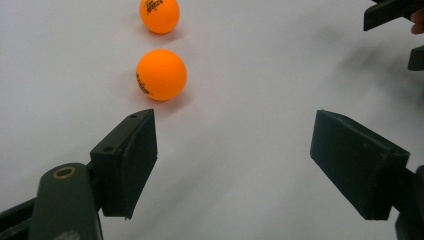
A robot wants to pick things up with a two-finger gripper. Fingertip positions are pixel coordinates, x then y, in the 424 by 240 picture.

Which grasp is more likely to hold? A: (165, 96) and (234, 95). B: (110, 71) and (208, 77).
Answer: B

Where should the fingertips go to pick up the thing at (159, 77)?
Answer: [[123, 85], [197, 88]]

